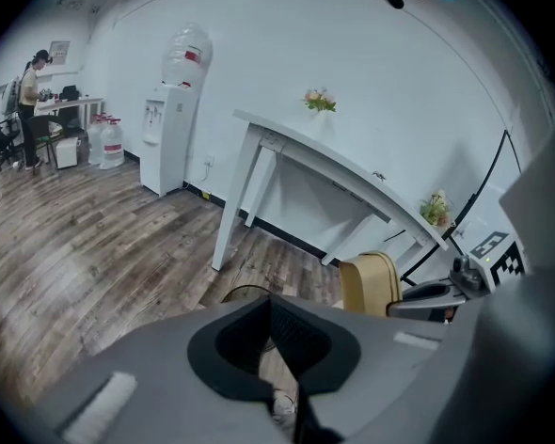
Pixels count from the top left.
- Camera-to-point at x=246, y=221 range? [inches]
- approx. 45 inches
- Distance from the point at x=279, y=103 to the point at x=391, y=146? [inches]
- approx. 30 inches
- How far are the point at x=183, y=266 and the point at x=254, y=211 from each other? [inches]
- approx. 25 inches
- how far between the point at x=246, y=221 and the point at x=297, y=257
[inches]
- approx. 20 inches
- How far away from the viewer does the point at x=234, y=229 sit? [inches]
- approx. 42 inches
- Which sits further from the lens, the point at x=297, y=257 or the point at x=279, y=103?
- the point at x=297, y=257
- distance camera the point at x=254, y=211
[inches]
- approx. 43 inches
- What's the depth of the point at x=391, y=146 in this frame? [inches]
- approx. 29 inches
